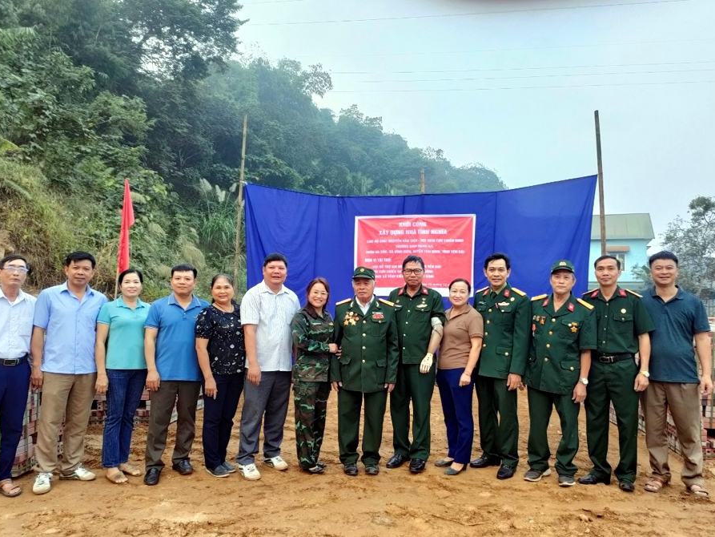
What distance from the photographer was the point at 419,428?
3472 mm

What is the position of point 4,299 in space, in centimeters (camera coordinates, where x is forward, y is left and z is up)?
(302, 200, -17)

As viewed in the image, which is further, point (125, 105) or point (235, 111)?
point (235, 111)

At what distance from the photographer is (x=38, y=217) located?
7207mm

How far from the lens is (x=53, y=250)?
283 inches

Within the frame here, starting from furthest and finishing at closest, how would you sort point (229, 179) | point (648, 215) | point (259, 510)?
1. point (648, 215)
2. point (229, 179)
3. point (259, 510)

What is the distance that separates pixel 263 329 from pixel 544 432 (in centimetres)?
188

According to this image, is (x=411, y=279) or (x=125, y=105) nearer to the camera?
(x=411, y=279)

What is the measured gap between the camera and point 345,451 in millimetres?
3431

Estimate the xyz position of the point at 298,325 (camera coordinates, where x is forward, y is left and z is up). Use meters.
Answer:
(3.34, 0.38, -0.36)

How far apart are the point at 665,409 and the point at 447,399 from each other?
134cm

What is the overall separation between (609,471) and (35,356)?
3.48 meters

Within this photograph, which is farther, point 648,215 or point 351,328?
point 648,215

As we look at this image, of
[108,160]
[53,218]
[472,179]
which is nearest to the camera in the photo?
[53,218]

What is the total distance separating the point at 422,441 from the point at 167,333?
1.78m

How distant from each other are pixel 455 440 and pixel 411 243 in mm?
2292

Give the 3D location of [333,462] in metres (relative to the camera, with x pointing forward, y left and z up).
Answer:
(3.73, 0.17, -1.37)

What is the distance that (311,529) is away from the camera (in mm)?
2588

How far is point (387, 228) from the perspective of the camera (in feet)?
17.8

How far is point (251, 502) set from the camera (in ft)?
9.64

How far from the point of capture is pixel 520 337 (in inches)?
131

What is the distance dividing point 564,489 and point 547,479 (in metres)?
0.17

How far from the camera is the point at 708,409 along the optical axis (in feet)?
12.7
